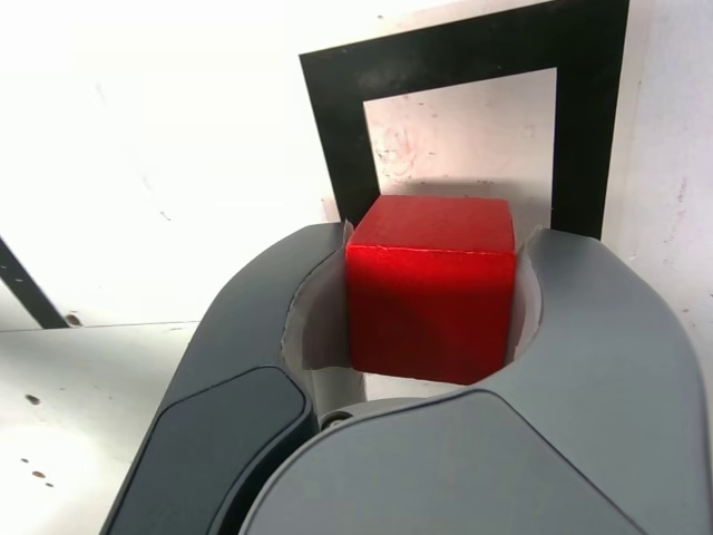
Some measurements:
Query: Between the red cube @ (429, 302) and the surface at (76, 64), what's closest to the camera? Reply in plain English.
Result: The red cube @ (429, 302) is closer to the camera.
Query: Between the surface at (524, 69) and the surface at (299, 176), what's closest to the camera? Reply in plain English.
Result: The surface at (524, 69) is closer to the camera.
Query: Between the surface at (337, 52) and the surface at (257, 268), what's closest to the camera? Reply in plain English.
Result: The surface at (257, 268) is closer to the camera.
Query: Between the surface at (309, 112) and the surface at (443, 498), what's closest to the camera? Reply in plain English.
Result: The surface at (443, 498) is closer to the camera.
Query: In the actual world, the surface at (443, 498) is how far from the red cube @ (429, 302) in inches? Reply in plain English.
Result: Close to 2.3 inches.
